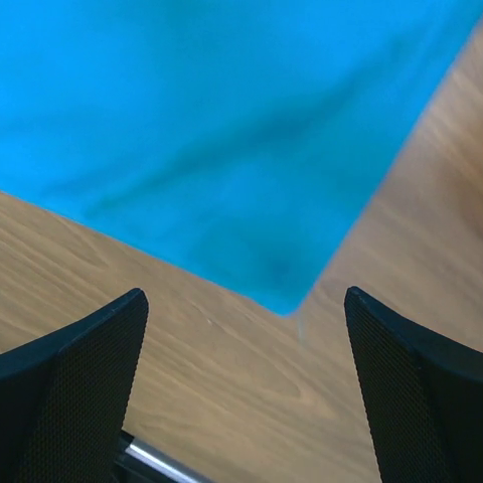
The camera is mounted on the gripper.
side offset from the jaws to the teal cloth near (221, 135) (mm)	11 left
the teal cloth distance along gripper axis (mm)	77
